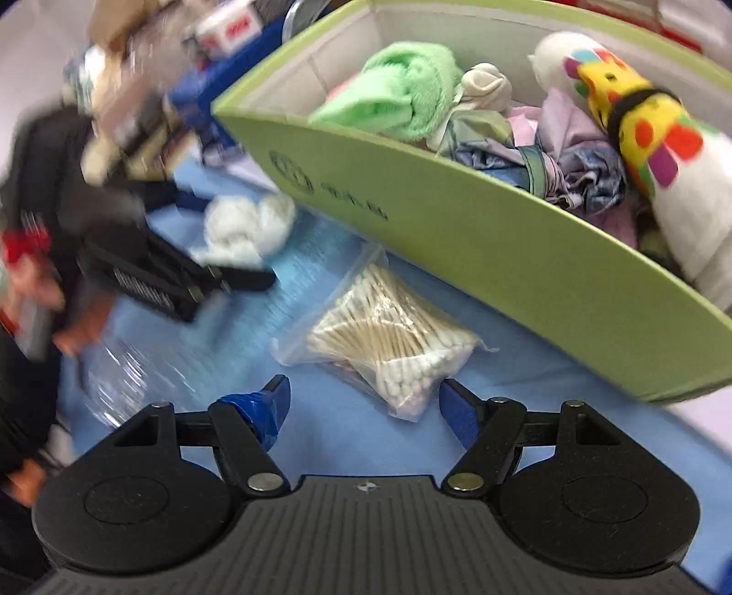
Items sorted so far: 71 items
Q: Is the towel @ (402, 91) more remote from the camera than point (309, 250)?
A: nope
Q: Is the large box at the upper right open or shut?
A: Open at the top.
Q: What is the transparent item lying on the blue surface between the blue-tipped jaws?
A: It is a clear plastic bag filled with cotton swabs.
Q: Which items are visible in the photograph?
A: The view includes a green box holding bundled fabrics, a bag of cotton swabs, a blue surface, a black gripper with blue-tipped jaws, and another black device at the left.
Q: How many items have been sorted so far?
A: 71 items.
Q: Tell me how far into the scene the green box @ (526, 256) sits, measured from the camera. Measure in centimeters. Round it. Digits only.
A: 11
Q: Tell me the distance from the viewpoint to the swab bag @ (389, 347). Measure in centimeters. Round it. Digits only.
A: 15
